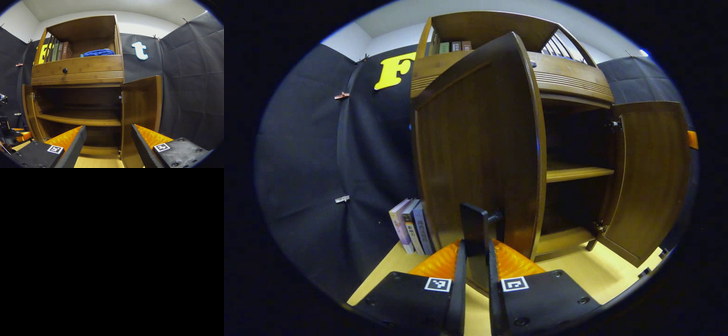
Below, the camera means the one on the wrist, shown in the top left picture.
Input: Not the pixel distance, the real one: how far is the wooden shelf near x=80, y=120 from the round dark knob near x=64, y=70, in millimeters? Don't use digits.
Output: three hundred twenty-four millimetres
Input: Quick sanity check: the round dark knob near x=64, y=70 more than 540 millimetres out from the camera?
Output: no
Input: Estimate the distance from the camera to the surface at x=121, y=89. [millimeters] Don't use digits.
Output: four hundred twenty-four millimetres
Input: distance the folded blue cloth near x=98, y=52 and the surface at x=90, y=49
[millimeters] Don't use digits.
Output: three hundred fifty-six millimetres
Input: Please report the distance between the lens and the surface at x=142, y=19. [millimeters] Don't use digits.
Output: one thousand one hundred seventy millimetres
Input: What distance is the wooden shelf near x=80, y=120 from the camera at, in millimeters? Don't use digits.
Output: four hundred seventy-six millimetres
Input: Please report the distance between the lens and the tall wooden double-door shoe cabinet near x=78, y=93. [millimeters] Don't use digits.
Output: seven hundred eighty-two millimetres
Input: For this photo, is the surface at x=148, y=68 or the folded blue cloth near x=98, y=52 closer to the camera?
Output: the folded blue cloth near x=98, y=52
